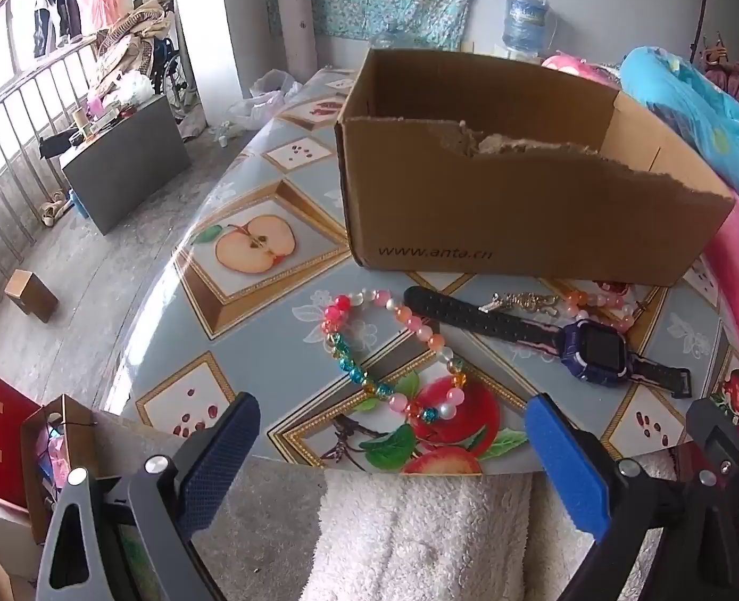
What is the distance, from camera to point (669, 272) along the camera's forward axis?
202mm

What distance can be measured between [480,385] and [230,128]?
69.78 inches

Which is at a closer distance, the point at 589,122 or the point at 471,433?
the point at 471,433

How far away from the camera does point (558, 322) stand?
0.199 meters

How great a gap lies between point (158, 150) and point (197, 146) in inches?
14.28

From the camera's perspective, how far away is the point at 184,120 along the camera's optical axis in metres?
1.546

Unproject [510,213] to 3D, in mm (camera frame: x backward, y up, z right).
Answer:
(-181, 53, 85)

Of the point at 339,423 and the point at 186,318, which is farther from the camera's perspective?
the point at 186,318

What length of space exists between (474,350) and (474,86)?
29.1cm

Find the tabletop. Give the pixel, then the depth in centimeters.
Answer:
(260, 343), 20.2 centimeters

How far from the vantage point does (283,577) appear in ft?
1.507

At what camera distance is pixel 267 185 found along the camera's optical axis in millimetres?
301

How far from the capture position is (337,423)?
0.561 ft

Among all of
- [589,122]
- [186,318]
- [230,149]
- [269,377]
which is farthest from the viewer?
[230,149]

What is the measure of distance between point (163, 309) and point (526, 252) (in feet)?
0.896

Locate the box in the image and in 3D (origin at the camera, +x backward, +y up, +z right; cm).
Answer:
[516, 183], at (-16.2, 6.6, 8.1)

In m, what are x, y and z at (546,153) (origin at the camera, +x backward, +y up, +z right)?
(-0.142, 0.078, 0.092)

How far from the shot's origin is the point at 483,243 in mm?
204

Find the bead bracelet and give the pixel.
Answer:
(388,353)

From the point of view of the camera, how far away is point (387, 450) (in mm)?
161
